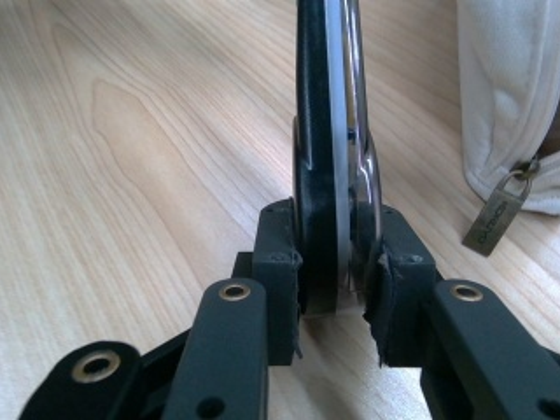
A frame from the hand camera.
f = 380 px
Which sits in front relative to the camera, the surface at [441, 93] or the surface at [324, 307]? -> the surface at [324, 307]
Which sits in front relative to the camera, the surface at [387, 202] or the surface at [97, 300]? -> the surface at [97, 300]
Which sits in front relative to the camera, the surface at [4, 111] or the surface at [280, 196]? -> the surface at [280, 196]
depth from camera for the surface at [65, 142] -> about 156 mm
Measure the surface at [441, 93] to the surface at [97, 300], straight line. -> about 165 mm
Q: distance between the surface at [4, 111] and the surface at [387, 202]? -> about 164 mm
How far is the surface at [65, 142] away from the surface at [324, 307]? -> about 131 mm
